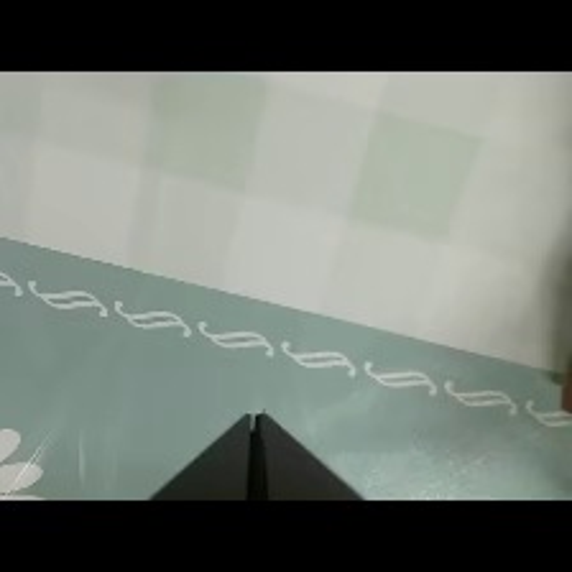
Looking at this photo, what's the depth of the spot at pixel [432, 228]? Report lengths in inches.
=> Approximately 9.1 in
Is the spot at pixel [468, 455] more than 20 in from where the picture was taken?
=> No
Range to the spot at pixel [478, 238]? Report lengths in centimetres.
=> Approximately 23.3 cm
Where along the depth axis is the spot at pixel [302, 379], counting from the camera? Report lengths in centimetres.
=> Approximately 25.8 cm
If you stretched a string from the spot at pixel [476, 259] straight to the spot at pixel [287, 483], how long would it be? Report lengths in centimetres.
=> Approximately 14.2 cm
